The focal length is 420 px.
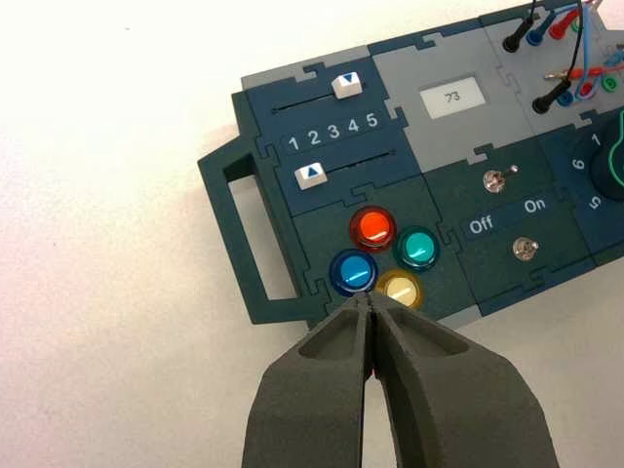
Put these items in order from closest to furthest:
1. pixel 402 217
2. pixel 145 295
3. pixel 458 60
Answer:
pixel 402 217 → pixel 458 60 → pixel 145 295

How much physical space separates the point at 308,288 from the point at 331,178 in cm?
7.7

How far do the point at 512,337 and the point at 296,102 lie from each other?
275mm

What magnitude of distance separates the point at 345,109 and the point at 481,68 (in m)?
0.12

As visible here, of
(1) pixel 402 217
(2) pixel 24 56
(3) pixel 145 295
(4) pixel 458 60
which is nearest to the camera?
(1) pixel 402 217

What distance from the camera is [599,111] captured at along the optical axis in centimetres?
32.2

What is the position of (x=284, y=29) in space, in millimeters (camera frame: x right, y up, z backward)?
(-26, 199, -412)

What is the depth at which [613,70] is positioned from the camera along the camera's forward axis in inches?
12.58

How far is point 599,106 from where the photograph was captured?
323 mm

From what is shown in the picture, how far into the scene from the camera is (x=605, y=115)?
0.32 metres

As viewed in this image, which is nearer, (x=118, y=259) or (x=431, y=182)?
(x=431, y=182)

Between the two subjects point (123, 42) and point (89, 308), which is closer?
point (89, 308)

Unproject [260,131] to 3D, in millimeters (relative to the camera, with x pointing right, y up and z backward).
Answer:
(-35, 72, -297)

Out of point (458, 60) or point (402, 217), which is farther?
point (458, 60)

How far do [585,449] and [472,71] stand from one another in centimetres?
33.9

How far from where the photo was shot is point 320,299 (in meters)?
0.28

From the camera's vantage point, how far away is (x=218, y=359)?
348 millimetres

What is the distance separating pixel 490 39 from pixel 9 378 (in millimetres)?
461

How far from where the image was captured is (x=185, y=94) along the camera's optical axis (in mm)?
391

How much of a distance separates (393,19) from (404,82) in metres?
0.15

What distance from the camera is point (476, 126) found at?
0.31 m

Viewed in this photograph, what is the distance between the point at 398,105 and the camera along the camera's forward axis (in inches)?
12.17

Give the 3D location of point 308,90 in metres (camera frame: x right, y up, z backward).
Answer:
(-0.002, 0.104, -0.306)
